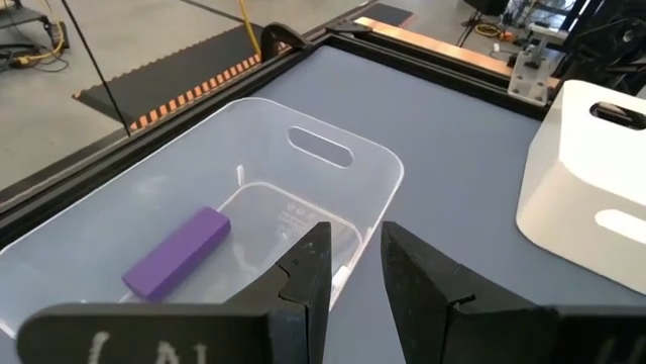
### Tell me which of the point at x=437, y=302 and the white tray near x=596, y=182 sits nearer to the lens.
The point at x=437, y=302.

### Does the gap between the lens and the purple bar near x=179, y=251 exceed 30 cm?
Nope.

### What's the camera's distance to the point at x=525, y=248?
~28.1 cm.

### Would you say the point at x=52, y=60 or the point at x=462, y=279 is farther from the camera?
The point at x=52, y=60.

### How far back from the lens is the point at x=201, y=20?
~255.2 cm.

